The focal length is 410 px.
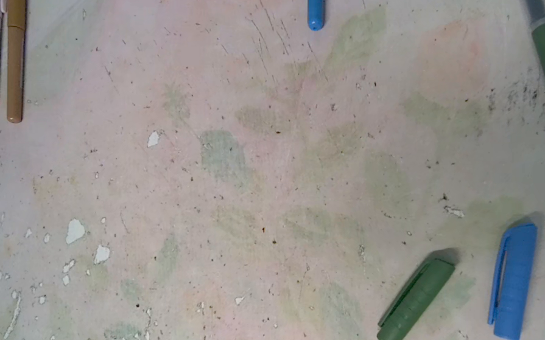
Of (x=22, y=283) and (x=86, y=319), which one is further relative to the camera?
(x=22, y=283)

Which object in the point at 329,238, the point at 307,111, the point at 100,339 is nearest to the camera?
the point at 329,238

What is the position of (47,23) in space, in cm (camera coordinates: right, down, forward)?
(-19.6, -11.8, 42.1)

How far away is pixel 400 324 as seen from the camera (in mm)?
215

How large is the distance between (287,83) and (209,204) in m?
0.097

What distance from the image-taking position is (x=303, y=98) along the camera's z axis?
11.25 inches

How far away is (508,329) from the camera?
19.1 cm

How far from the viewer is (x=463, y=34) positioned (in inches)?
9.64

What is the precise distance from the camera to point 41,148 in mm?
395

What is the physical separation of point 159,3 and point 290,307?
0.249m

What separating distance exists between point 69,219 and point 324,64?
242mm

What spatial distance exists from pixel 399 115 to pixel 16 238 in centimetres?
34.3

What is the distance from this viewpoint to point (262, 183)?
287 millimetres

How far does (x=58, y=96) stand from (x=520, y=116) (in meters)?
0.366

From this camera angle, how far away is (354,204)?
25.4 centimetres

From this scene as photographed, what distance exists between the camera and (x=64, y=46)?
1.329 ft

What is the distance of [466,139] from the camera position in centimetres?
23.1

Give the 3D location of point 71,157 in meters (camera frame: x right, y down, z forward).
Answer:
(-0.164, -0.006, 0.376)

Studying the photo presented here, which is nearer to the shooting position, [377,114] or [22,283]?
[377,114]

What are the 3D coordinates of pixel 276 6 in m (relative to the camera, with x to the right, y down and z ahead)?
(0.006, -0.105, 0.310)

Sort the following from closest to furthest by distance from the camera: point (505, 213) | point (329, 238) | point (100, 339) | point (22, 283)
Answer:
point (505, 213), point (329, 238), point (100, 339), point (22, 283)

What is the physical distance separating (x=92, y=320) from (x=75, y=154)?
0.130 metres

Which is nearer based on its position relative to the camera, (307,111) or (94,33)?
(307,111)
